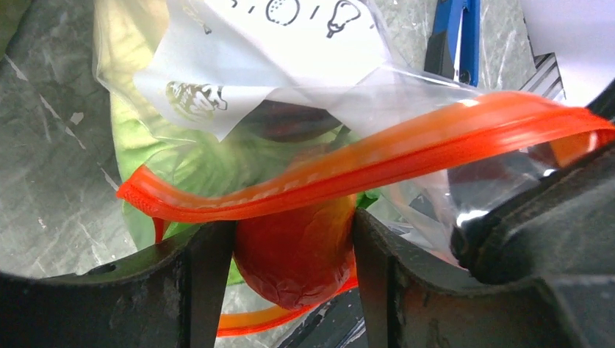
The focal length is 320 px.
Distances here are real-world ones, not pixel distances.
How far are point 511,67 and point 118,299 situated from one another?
58.8 cm

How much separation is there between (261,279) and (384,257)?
2.38 inches

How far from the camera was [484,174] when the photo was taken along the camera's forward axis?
0.062 m

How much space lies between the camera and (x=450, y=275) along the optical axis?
7.3 cm

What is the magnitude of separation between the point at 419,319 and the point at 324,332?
0.303 m

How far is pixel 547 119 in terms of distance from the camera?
2.10 inches

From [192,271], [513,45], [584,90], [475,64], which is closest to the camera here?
[192,271]

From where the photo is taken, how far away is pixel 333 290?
0.134 meters

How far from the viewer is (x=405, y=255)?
8.8 cm

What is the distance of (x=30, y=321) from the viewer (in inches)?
1.69

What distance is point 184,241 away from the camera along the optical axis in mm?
99

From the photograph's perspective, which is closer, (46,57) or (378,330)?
(378,330)

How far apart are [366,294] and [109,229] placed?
0.658 feet

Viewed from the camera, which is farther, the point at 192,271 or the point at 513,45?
the point at 513,45

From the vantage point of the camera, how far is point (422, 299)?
0.201 feet

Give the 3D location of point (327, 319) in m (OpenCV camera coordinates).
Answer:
(0.021, 0.154, 0.333)

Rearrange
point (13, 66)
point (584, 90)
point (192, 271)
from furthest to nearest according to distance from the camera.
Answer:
point (584, 90) → point (13, 66) → point (192, 271)

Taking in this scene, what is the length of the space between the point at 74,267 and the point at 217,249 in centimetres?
16.9

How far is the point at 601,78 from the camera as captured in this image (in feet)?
1.760

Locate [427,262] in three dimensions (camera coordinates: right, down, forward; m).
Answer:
(0.032, 0.023, 0.084)

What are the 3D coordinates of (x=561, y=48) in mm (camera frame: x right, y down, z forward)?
(435, -214, 539)

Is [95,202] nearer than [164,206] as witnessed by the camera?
No

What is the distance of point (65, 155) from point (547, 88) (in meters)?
0.684
